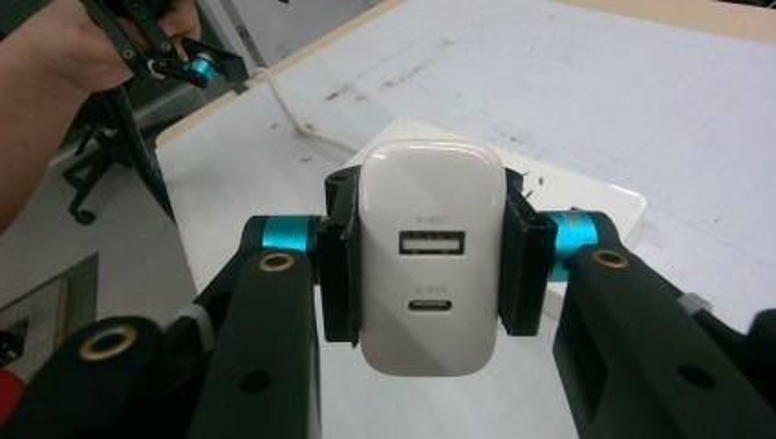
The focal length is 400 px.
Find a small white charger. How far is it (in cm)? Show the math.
Position in the image: (432, 182)
Endpoints: (431, 141), (431, 375)
Span in pixels = 375 - 141 = 234 px
True span: about 6.0 cm
Depth = focal length * true span / span in pixels = 400 * 6.0 / 234 = 10.3 cm
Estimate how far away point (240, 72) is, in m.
0.265
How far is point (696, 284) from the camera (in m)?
0.224
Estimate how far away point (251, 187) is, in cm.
41.4
